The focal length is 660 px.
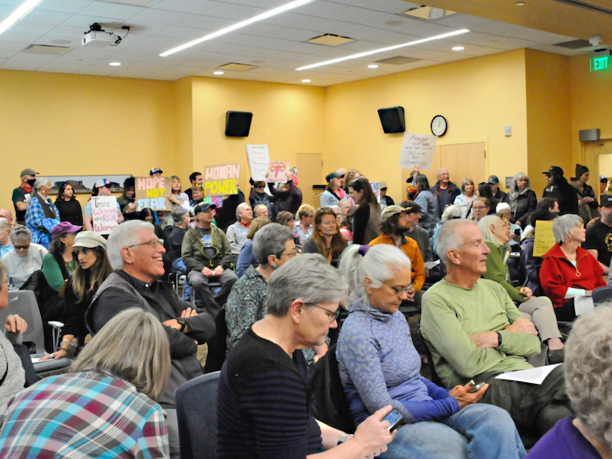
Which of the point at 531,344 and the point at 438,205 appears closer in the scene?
the point at 531,344

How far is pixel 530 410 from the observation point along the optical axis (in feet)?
9.15

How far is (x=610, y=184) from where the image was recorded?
11.1 m

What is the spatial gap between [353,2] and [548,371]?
20.7 feet

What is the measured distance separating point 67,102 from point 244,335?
12.1 metres

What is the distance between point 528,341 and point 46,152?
11.4 metres

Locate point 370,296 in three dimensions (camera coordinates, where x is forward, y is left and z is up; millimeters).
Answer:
(2688, -261, -270)

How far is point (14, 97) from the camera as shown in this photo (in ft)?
40.5

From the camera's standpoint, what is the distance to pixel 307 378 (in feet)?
6.95

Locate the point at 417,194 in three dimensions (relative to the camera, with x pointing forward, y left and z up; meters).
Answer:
(10.51, -1.76, 0.56)

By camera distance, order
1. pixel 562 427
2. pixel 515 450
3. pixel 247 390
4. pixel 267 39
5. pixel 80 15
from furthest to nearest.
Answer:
pixel 267 39 → pixel 80 15 → pixel 515 450 → pixel 247 390 → pixel 562 427

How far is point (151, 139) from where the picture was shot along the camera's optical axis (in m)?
13.9

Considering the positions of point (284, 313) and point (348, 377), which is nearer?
point (284, 313)

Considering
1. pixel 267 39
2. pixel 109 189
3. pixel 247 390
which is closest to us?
pixel 247 390

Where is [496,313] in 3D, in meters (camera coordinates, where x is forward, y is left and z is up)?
(3.25, -0.93, -0.41)

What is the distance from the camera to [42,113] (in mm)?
12610

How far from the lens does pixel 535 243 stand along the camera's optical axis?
521cm

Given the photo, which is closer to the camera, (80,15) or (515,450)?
(515,450)

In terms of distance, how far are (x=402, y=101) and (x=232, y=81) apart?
140 inches

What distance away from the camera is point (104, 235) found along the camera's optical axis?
30.5 feet

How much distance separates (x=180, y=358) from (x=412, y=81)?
11.2 meters

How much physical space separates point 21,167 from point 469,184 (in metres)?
8.16

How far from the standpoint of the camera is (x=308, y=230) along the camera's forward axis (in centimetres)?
807
